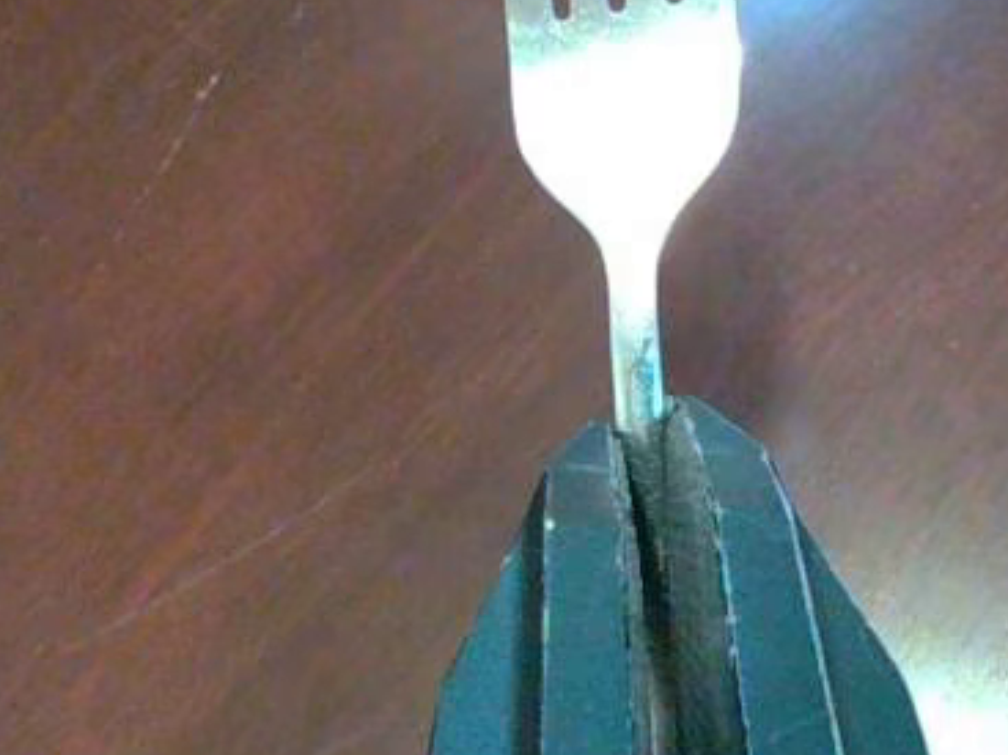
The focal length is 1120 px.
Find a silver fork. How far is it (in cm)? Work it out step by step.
Pixel: (627, 89)
Endpoints: (513, 68), (740, 48)
Apparent span = √((740 − 513)² + (68 − 48)²) = 228 px
True span ≈ 2.4 cm
Depth = focal length × true span / apparent span = 1120 × 2.4 / 228 = 11.8 cm
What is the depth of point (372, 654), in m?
0.16
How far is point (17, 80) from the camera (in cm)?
25.9
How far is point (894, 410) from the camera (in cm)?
15.8
